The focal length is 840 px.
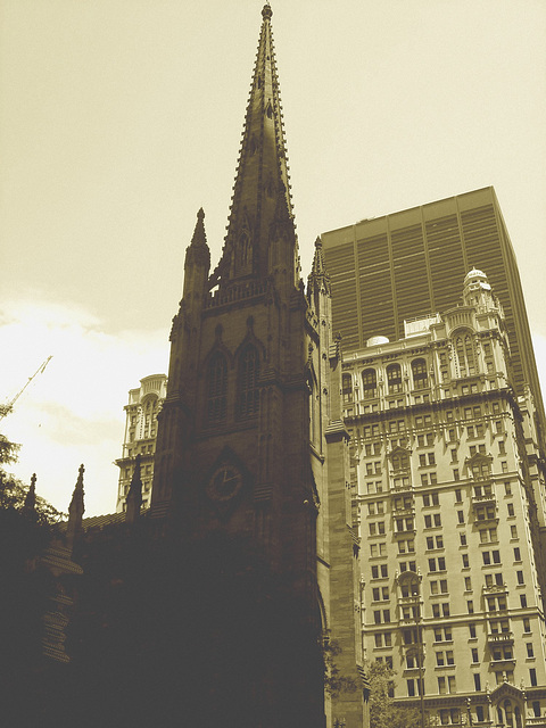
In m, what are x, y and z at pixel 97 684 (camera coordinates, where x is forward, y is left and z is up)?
(34.38, 7.16, -13.05)

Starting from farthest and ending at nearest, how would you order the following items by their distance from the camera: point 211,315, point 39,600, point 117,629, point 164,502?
point 211,315 → point 164,502 → point 117,629 → point 39,600

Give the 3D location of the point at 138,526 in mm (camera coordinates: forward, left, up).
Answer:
(49469, 7906, -9507)

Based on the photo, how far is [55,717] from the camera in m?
34.5

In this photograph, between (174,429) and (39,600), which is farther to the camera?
(174,429)

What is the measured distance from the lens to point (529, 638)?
3029 inches

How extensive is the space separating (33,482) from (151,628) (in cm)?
1828

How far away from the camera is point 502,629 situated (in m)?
78.2

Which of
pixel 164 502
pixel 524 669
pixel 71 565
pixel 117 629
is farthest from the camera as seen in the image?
pixel 524 669

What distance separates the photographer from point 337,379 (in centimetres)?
5822

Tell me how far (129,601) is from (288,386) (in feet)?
62.1

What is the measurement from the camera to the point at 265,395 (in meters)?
50.9

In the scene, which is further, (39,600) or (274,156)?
(274,156)

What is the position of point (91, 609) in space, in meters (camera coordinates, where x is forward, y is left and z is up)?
(38.47, 8.28, -11.18)

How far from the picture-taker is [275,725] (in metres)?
40.3

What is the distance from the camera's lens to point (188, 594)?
123ft

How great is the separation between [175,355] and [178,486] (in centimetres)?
971

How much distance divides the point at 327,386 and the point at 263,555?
1638 cm

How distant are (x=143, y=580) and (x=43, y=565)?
16.9 m

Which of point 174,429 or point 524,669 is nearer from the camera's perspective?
point 174,429

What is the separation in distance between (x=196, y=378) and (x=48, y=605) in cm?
2959

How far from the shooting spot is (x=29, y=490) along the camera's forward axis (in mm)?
50969

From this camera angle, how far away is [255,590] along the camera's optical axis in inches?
1594
